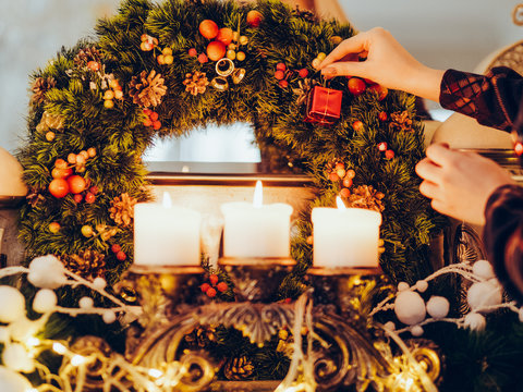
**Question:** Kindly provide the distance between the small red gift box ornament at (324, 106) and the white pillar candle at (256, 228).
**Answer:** 23.5 centimeters.

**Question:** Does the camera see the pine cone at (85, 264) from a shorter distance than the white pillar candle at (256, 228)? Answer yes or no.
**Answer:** No.

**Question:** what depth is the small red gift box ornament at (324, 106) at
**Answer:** 75.6 centimeters.

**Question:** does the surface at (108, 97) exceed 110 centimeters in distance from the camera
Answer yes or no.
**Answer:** No.

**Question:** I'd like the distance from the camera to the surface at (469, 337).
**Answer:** 64.2 centimeters.

